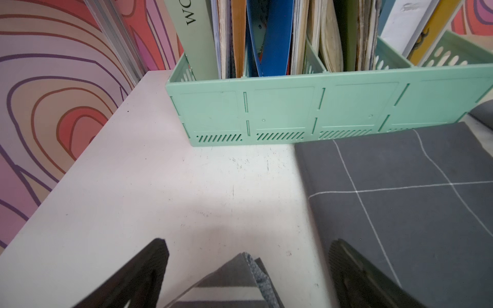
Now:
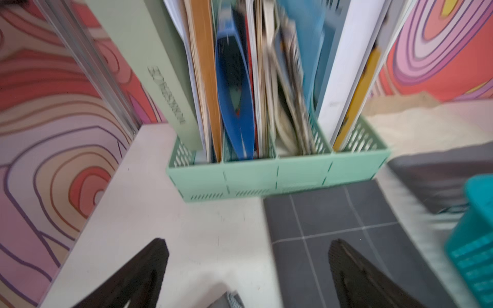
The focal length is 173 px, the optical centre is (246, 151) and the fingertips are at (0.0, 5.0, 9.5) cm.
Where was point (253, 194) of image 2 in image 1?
[281, 139]
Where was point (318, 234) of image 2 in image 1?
[378, 189]
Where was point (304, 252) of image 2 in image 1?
[359, 209]
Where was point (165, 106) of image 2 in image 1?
out of view
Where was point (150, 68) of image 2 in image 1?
out of view
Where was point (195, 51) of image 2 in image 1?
out of view
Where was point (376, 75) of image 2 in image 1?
out of view
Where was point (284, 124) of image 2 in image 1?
[332, 41]
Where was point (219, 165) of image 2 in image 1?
[239, 80]
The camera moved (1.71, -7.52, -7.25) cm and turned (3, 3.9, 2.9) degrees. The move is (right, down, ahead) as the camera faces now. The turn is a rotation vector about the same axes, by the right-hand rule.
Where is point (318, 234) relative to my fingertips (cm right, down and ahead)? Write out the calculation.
Same point in image 1: (378, 189)
Lens distortion: small
Corrected for the turn = (378, 189) rotated by (-3, -3.9, -2.9) degrees = (364, 190)
Parallax in x = 364 - 318 = 46 px
Pixels from centre = 364 - 246 = 118 px
Depth = (focal length × move right - pixels from centre × move ahead) / parallax = (173 × 1.71 - 118 × (-7.25)) / 46 = (295.83 - (-855.5)) / 46 = 1151.33 / 46 = 25.0 cm
Right of the camera ≈ 10.4 cm
Down from the camera ≈ 11.3 cm
Offset = (right, down, depth) - fingertips = (10.4, 11.3, 25.0) - (0.0, 5.0, 9.5) = (10.4, 6.3, 15.5) cm
Between the fingers? no
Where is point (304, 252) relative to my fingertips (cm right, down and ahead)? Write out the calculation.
Same point in image 1: (359, 209)
Lens distortion: small
Corrected for the turn = (359, 209) rotated by (-3, -3.9, -2.9) degrees = (348, 211)
Parallax in x = 348 - 304 = 44 px
Pixels from centre = 348 - 246 = 102 px
Depth = (focal length × move right - pixels from centre × move ahead) / parallax = (173 × 1.71 - 102 × (-7.25)) / 44 = (295.83 - (-739.5)) / 44 = 1035.33 / 44 = 23.5 cm
Right of the camera ≈ 7.9 cm
Down from the camera ≈ 12.9 cm
Offset = (right, down, depth) - fingertips = (7.9, 12.9, 23.5) - (0.0, 5.0, 9.5) = (7.9, 7.9, 14.0) cm
Between the fingers? no
